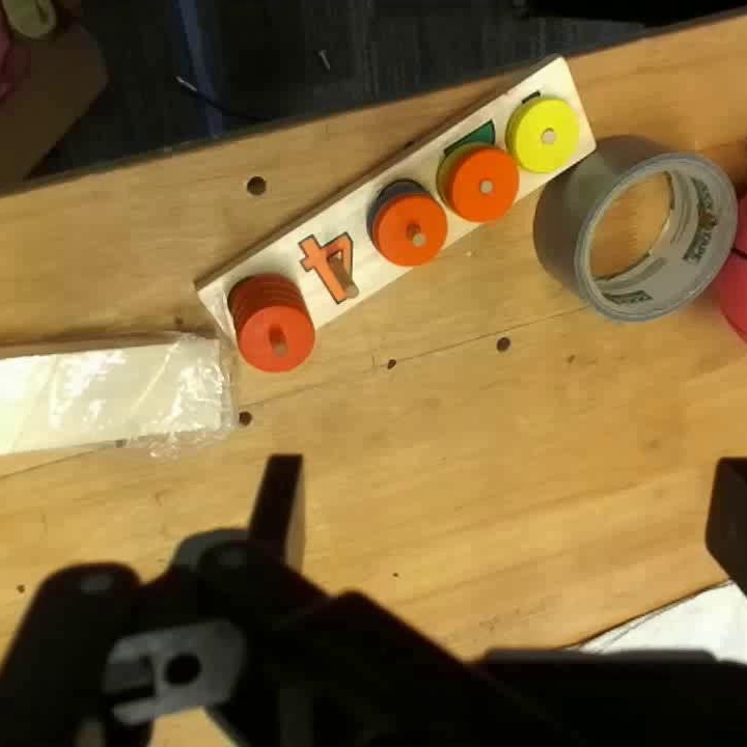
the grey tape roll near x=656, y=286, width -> 99 mm
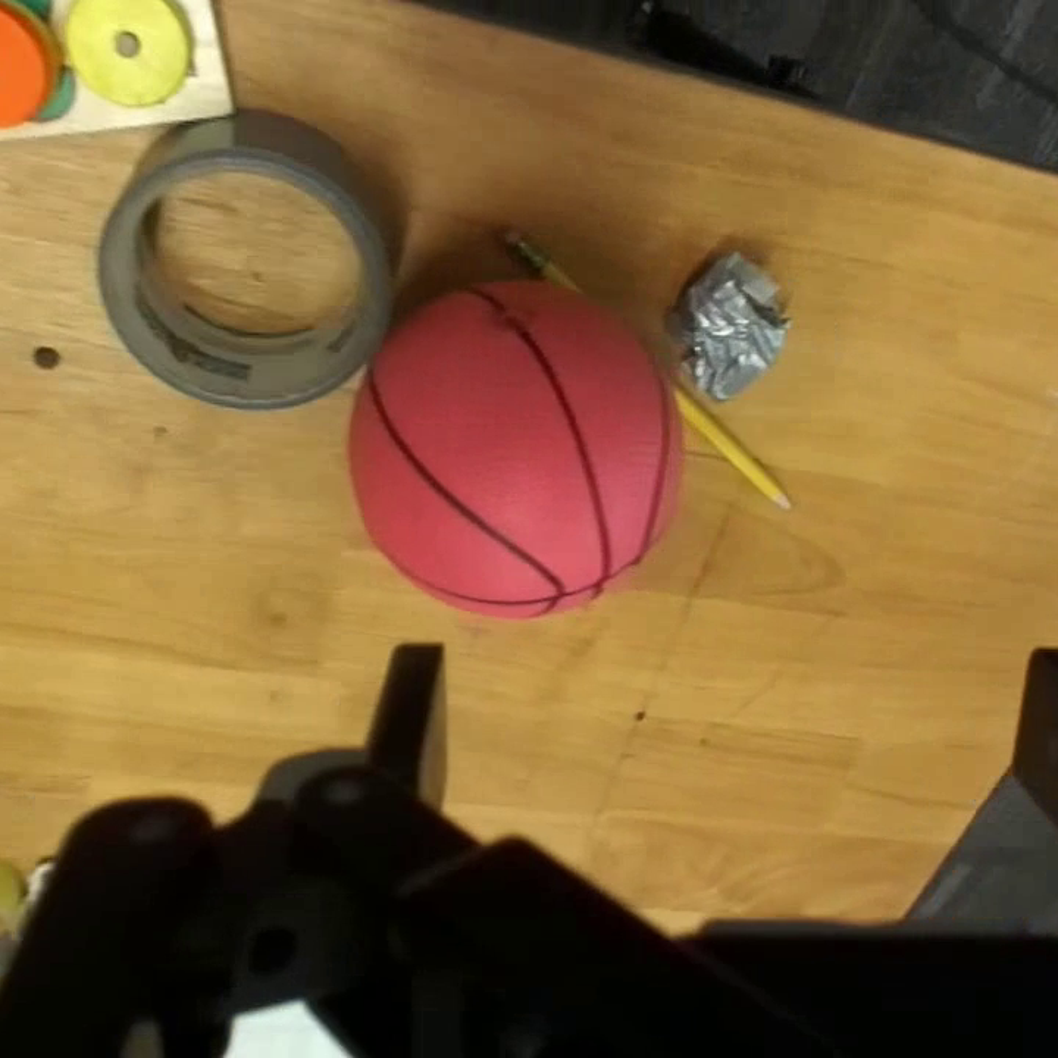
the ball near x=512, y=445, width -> 110 mm
